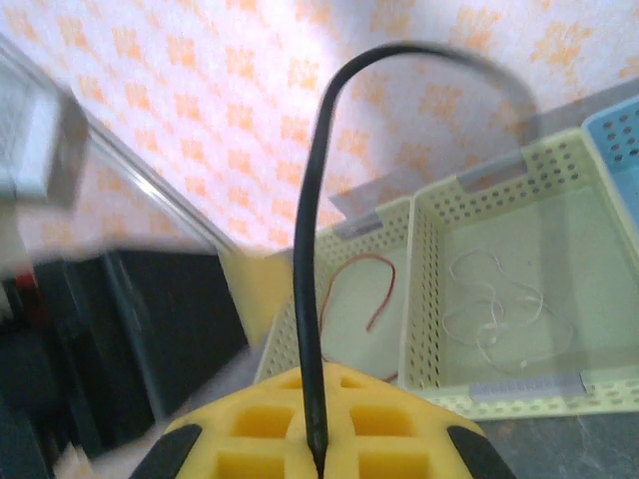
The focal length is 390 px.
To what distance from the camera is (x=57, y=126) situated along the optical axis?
0.138m

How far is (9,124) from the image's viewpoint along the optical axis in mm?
131

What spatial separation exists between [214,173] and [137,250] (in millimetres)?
660

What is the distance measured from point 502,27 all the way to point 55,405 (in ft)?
1.653

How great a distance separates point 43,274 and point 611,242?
47.8cm

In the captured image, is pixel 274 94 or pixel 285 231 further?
pixel 285 231

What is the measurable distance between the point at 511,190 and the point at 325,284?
0.314 m

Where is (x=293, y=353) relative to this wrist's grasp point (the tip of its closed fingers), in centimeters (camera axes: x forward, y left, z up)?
(45.2, 4.3, -12.9)

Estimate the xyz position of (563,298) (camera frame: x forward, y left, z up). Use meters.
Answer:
(0.395, -0.245, -0.064)

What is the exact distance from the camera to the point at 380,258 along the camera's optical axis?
62.1cm

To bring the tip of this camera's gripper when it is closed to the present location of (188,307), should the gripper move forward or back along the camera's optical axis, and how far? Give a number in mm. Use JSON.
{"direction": "forward", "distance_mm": 29}

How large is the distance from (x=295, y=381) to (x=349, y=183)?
59.7 centimetres

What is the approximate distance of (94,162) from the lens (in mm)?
737

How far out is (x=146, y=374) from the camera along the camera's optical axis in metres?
0.118

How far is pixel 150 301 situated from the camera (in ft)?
0.388

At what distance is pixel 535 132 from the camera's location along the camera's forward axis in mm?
502

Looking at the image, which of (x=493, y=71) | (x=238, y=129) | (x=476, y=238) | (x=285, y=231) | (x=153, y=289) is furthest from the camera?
(x=285, y=231)

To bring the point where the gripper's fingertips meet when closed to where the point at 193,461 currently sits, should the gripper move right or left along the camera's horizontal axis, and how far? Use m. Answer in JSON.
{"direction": "left", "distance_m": 0.019}

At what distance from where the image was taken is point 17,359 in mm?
104

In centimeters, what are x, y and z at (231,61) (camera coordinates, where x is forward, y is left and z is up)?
(56.0, 13.3, 25.2)

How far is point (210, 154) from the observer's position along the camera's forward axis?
714 millimetres

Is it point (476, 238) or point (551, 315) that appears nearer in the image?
point (551, 315)

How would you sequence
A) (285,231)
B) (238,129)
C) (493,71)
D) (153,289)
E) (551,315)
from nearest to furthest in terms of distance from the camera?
1. (153,289)
2. (551,315)
3. (493,71)
4. (238,129)
5. (285,231)

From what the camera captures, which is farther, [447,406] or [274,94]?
[274,94]

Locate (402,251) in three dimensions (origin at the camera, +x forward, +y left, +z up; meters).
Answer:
(0.601, -0.122, -0.024)

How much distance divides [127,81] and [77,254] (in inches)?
25.09

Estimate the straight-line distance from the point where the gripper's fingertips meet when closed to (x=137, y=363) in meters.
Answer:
0.063
